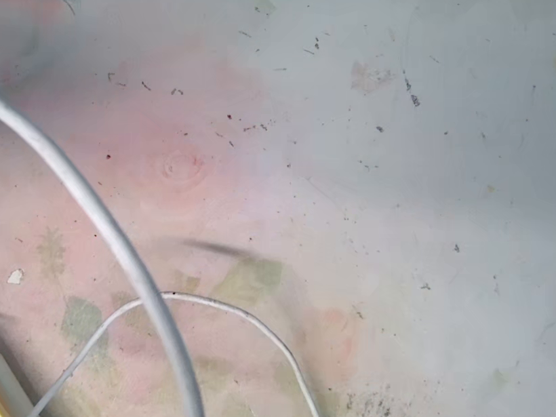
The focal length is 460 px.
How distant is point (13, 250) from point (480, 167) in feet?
1.108

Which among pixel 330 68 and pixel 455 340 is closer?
pixel 455 340

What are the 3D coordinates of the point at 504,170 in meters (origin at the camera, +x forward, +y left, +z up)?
(0.348, -0.149, 0.024)

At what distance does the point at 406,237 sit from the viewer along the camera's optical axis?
333 mm

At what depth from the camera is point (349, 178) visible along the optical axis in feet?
1.115

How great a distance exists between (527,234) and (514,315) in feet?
0.168

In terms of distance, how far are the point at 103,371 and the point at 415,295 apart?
0.701ft

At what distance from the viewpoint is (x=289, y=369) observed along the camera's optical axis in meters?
0.306

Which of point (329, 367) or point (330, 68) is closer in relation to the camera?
point (329, 367)

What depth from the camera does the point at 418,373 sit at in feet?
1.024

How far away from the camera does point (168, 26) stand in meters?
0.362

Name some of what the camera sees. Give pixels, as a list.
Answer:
- white cable [95, 207]

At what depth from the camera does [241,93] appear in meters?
0.351

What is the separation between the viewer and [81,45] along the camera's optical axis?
353 mm

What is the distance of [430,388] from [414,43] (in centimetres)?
22.8

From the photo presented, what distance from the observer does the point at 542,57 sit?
37.2 centimetres

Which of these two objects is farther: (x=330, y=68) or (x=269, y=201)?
(x=330, y=68)

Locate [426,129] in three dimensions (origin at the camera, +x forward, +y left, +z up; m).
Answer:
(0.352, -0.101, 0.053)
